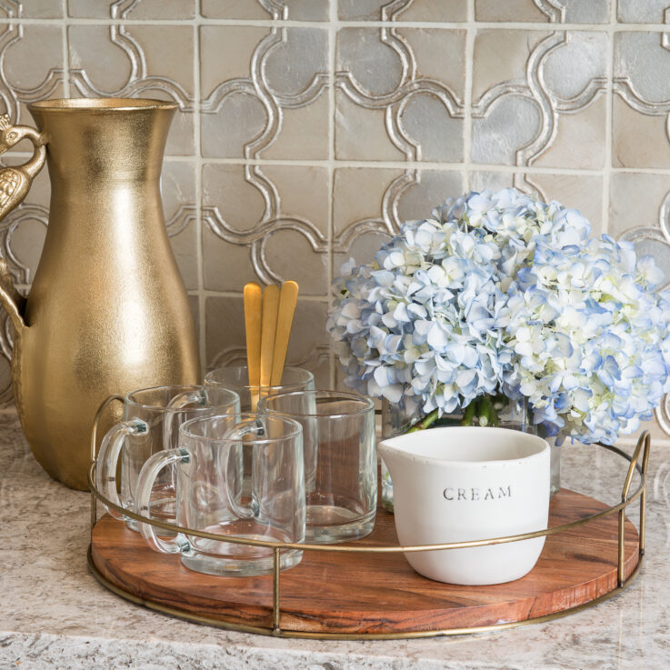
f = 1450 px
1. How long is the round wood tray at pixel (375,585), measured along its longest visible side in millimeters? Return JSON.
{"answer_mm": 335}
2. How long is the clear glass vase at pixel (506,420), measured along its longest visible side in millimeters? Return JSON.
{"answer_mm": 123}
